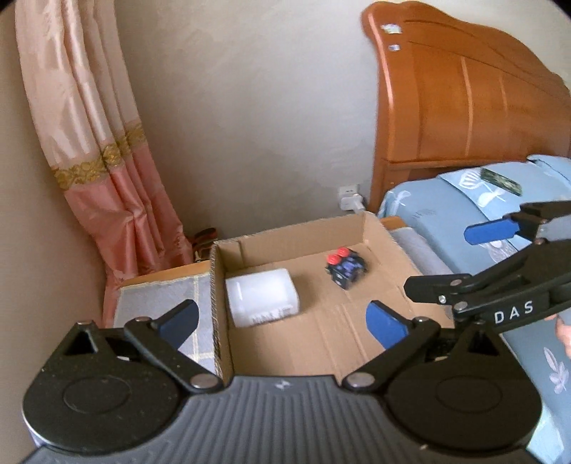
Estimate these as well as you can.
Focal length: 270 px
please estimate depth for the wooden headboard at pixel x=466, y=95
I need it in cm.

66.5

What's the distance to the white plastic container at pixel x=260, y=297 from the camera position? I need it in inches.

12.6

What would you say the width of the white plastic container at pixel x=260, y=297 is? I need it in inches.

3.3

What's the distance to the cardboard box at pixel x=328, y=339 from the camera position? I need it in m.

0.308

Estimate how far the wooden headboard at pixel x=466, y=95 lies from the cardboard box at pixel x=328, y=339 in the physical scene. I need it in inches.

36.8

